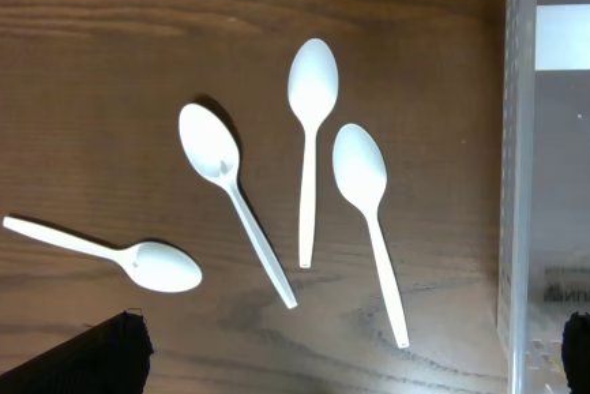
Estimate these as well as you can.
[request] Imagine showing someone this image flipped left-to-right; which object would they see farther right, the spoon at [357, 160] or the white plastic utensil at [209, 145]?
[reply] the white plastic utensil
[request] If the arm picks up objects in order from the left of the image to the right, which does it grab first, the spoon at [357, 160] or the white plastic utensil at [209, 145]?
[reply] the white plastic utensil
